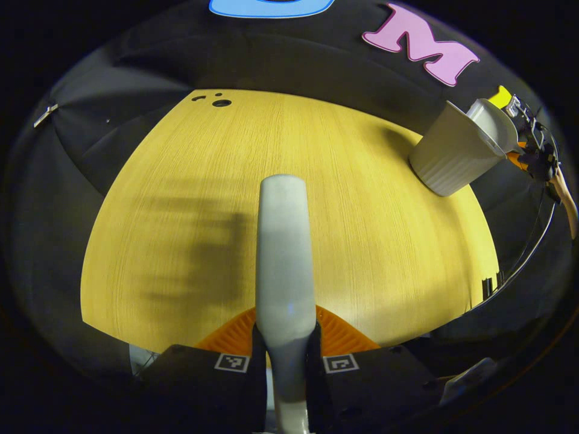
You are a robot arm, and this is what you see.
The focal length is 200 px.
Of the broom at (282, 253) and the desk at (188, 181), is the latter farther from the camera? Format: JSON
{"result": true}
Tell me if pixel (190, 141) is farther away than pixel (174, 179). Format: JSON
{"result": true}
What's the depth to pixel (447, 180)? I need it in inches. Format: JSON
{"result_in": 14.8}
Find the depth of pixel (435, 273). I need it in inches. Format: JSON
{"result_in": 12.5}
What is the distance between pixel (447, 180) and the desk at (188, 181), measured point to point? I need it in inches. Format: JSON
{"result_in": 23.7}
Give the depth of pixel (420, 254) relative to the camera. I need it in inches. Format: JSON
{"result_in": 13.1}
